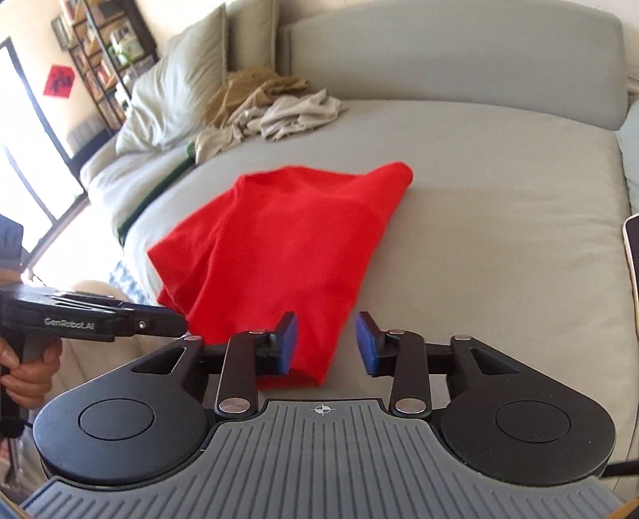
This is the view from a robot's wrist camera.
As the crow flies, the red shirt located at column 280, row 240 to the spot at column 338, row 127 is 346 mm.
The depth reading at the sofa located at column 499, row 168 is 320 mm.
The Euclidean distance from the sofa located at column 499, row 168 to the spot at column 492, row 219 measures 102 mm.
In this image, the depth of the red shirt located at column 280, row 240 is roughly 268 mm.
